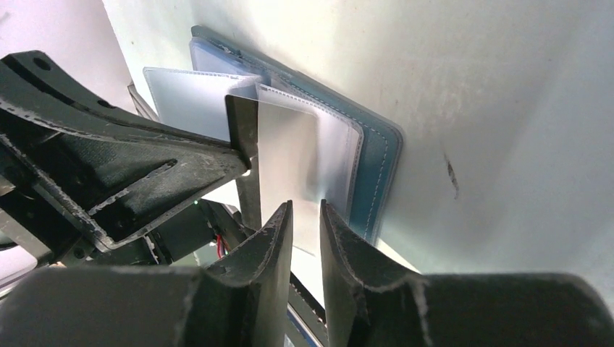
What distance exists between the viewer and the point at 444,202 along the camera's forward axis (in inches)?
3.87

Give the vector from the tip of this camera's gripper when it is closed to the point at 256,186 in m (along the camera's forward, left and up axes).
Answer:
(0.036, 0.030, 0.009)

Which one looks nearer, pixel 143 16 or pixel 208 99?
pixel 208 99

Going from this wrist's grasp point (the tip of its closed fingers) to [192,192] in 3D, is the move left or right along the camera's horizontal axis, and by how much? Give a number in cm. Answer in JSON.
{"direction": "left", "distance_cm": 6.1}

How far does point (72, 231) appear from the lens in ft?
0.51

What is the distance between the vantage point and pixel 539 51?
63 mm

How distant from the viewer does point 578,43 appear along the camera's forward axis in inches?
2.27

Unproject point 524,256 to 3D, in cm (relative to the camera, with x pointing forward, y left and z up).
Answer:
(8.4, -5.9, -2.3)

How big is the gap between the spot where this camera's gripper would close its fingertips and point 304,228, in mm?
33

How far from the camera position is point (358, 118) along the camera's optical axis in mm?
111

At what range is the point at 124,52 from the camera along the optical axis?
1.405 feet

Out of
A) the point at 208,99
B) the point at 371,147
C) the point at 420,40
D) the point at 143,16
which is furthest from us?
the point at 143,16

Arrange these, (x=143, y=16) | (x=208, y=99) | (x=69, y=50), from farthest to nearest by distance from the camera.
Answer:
(x=69, y=50), (x=143, y=16), (x=208, y=99)

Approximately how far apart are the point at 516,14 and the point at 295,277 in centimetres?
22.6

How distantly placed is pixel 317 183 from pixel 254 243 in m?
0.06

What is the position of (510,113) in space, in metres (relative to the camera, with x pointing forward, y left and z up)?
(0.072, -0.047, 0.014)

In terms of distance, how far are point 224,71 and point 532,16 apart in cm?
14.0

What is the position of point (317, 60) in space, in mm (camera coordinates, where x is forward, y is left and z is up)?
(119, -3, 43)

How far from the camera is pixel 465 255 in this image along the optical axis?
3.96 inches

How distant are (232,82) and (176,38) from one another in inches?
4.38

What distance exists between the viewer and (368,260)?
8.0 centimetres

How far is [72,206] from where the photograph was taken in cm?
14.6

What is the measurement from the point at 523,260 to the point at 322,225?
72 millimetres

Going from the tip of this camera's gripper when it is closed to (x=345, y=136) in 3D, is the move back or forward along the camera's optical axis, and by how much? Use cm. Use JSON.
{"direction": "back", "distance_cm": 3.2}

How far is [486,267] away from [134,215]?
0.17m

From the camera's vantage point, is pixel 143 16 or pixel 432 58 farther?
pixel 143 16

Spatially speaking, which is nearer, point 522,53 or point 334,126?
point 522,53
